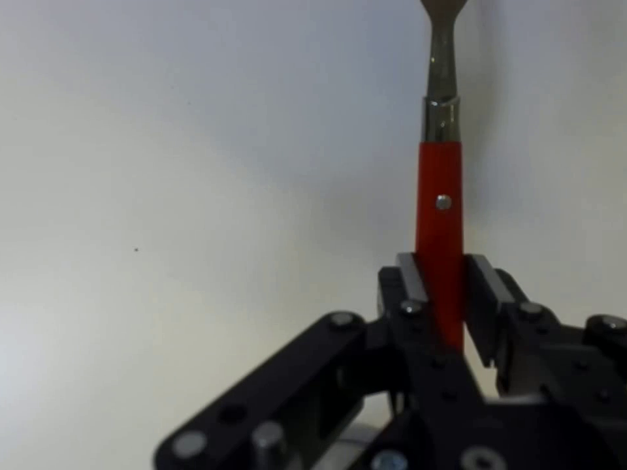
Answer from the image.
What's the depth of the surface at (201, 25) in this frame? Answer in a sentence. The z-distance from the camera to the surface at (201, 25) is 20.4 centimeters.
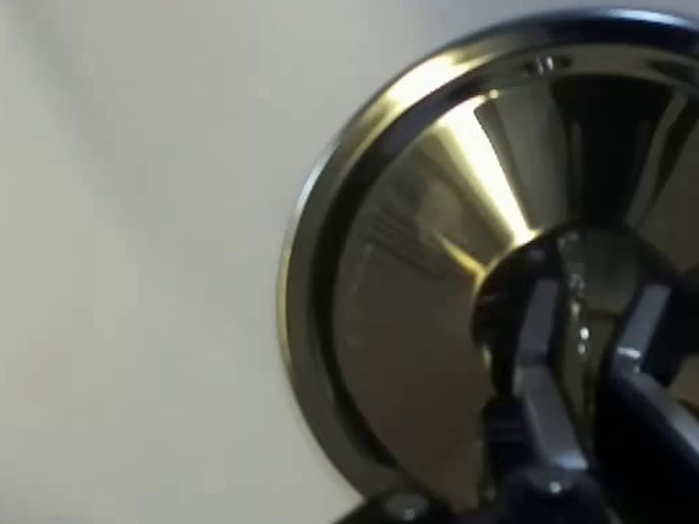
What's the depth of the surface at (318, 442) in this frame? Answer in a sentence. The z-distance from the camera to the surface at (318, 442) is 18.2 centimeters.
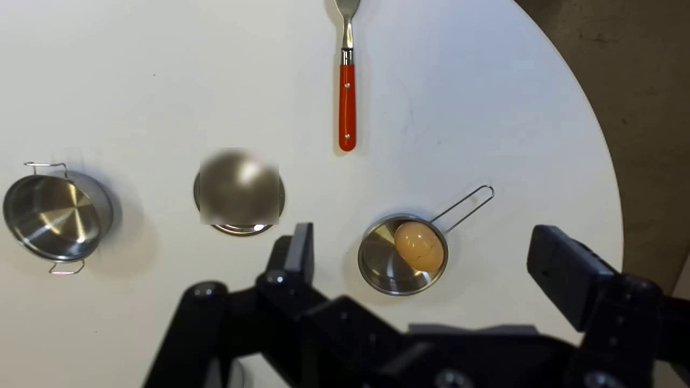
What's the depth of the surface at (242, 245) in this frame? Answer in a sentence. The z-distance from the camera to the surface at (242, 245) is 46.0 centimeters.
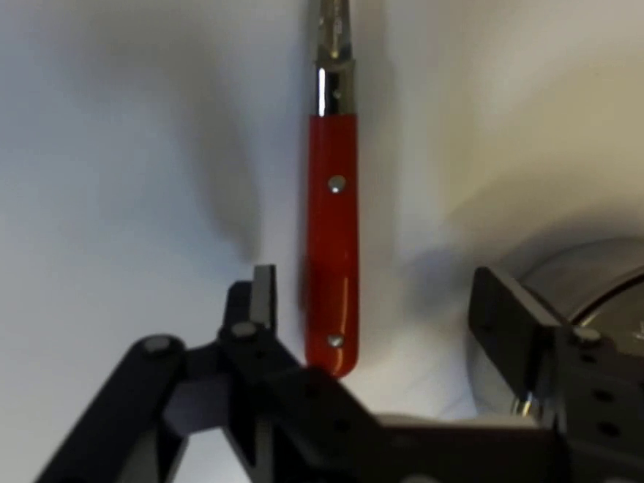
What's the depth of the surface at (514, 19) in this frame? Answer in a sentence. The z-distance from the camera to the surface at (514, 19) is 17.6 centimeters.
